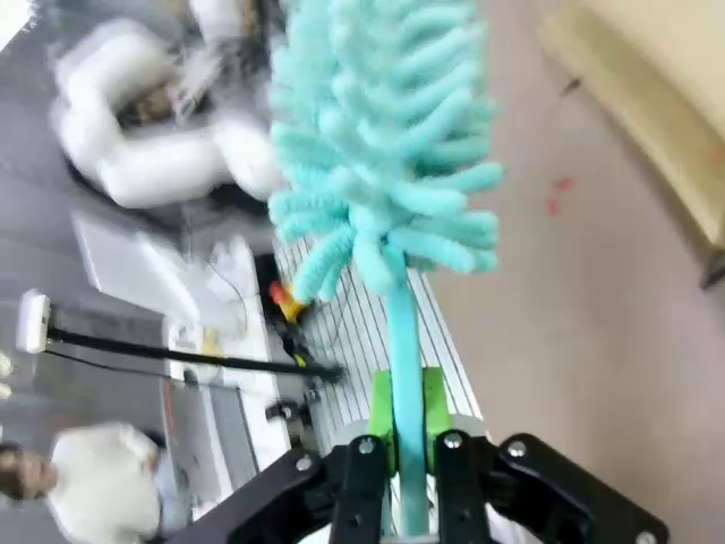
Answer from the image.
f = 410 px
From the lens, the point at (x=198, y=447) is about 41.4 in away.
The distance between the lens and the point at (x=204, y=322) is 34.2 in.
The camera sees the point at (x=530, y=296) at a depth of 22.5 in.
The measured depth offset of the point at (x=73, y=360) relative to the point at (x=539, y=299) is 62.5 in.
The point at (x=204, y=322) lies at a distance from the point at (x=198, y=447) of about 17.0 in.
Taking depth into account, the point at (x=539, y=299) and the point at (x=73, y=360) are 103.4 in apart.
